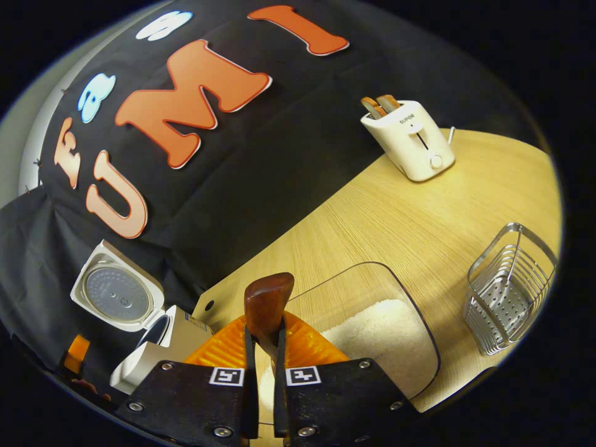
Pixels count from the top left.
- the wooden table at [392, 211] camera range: 0.38 m
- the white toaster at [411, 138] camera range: 0.30 m
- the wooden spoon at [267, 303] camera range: 0.10 m
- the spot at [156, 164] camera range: 0.41 m
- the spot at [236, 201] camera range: 0.52 m
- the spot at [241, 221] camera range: 0.56 m
